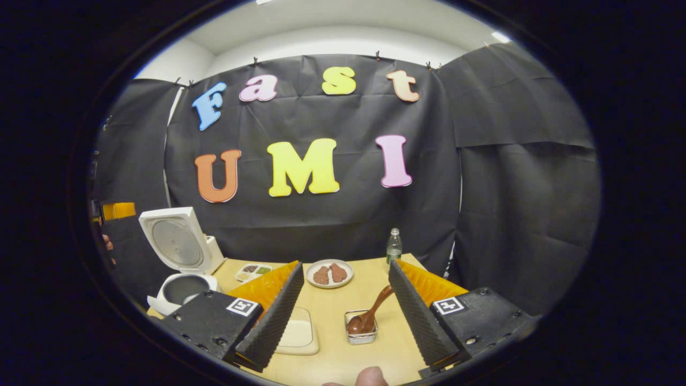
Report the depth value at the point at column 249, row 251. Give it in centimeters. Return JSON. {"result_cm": 79.7}
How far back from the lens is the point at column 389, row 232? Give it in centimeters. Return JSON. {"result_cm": 88.9}
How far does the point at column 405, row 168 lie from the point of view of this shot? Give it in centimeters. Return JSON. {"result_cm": 86.8}
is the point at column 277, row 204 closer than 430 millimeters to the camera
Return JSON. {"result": false}
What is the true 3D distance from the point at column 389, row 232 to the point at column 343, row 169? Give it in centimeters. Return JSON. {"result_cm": 45.0}
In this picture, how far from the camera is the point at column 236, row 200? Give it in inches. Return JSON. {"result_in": 30.4}
